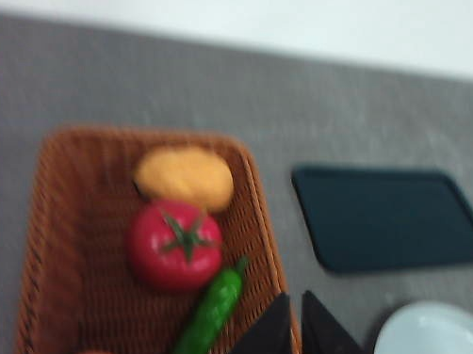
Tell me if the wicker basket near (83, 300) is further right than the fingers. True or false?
false
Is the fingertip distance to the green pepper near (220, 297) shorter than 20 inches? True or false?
true
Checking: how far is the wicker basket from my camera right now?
14.3 inches
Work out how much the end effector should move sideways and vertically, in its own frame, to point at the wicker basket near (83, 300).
left 7.1 inches, then down 5.3 inches
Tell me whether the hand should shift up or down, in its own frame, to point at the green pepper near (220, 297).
down
